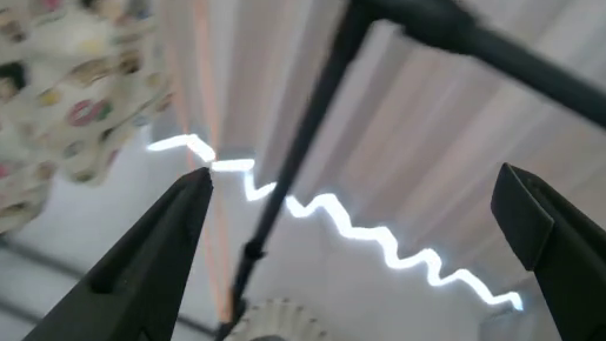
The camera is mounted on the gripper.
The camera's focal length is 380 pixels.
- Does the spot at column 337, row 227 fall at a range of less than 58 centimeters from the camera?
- Nope
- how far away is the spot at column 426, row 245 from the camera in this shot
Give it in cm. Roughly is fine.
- Depth: 125 centimeters.
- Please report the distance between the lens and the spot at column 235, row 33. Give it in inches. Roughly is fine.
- That's 37 inches.
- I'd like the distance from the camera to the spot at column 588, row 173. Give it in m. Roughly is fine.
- Somewhere near 0.82 meters.
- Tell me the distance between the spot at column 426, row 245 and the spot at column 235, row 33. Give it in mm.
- They're about 880 millimeters apart.
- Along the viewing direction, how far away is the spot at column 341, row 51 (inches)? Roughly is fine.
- It's roughly 12 inches from the lens.
